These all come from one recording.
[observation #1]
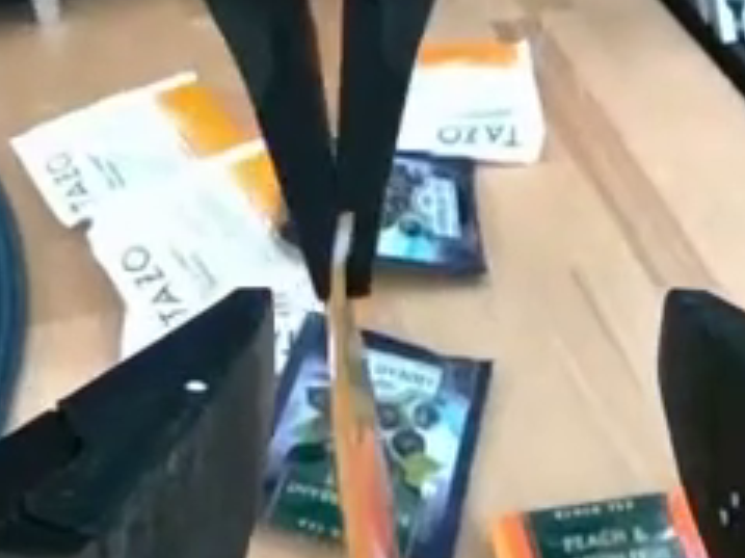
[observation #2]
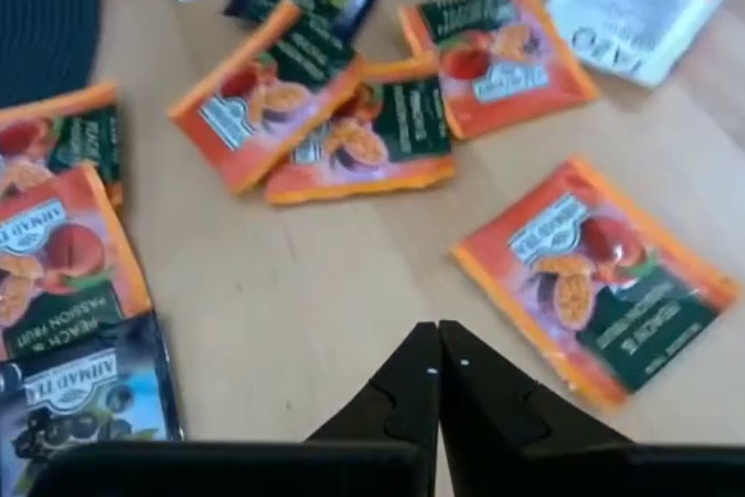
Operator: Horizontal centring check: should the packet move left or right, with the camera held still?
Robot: Left.
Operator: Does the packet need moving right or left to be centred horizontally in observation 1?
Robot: Right.
